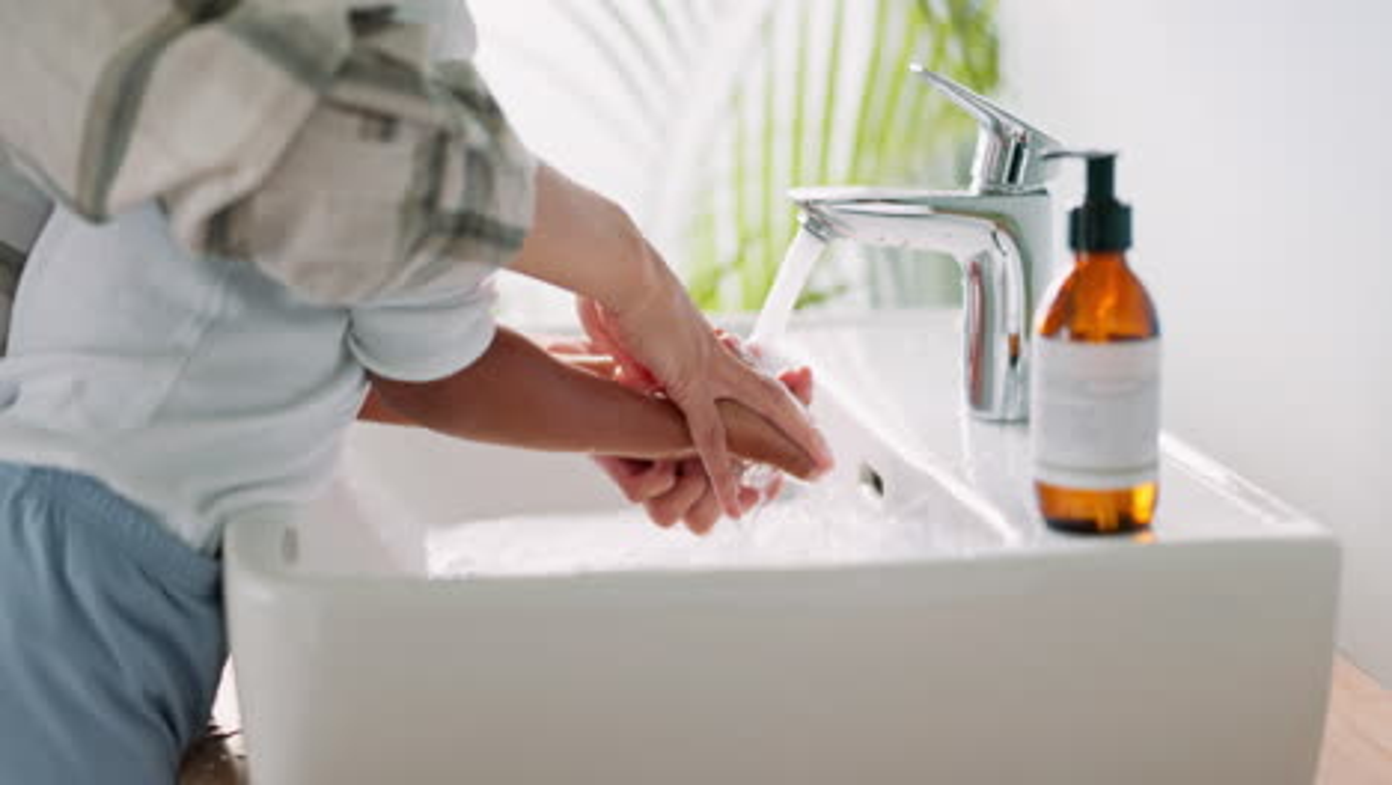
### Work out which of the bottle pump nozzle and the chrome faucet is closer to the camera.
the bottle pump nozzle

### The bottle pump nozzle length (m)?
0.05 metres

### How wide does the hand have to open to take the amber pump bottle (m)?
0.06 metres

